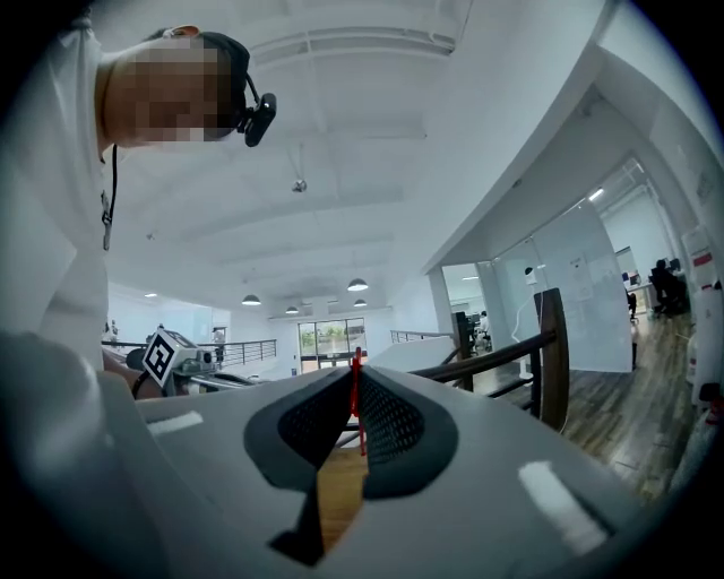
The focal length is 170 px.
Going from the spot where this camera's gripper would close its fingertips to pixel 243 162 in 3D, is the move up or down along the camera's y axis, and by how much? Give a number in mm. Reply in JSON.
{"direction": "up", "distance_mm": 2010}

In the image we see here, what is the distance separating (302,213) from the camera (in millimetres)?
3501

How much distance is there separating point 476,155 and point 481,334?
5527 mm

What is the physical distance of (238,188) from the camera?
2.524 m

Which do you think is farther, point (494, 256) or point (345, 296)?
point (345, 296)

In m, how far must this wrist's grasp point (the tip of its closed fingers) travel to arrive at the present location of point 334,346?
6.501

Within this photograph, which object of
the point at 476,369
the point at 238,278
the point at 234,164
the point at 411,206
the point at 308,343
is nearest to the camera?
the point at 476,369

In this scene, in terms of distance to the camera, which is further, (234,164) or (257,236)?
(257,236)

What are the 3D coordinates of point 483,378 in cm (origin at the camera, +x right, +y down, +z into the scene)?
(249.8, 186.4, 267.4)

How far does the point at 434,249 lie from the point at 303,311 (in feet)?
17.468

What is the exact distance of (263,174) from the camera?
241.2 cm

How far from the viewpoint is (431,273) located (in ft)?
11.821

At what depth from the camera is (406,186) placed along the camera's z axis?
3130 millimetres

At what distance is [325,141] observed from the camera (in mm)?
2069

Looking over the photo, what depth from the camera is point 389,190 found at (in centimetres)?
325.8

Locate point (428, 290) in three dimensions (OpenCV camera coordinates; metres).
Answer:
(1.577, 0.123, 3.647)

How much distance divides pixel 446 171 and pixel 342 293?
552.6cm

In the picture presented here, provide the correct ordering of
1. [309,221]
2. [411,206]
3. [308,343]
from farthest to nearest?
[308,343], [309,221], [411,206]

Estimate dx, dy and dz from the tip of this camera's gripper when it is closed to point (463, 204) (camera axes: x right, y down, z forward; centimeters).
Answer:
(116.5, -93.8, 148.7)

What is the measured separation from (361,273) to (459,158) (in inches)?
205.60

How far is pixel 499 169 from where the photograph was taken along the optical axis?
0.981 meters

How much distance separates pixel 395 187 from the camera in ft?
10.391

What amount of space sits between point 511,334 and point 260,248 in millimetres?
6952

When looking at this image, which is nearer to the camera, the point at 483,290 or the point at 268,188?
the point at 268,188

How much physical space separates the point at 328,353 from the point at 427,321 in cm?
390.0

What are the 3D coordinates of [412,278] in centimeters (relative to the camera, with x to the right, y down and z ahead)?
(129.7, -13.9, 393.6)

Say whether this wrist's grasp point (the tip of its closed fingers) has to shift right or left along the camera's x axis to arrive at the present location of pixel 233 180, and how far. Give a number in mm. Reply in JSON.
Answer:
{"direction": "left", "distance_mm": 2185}
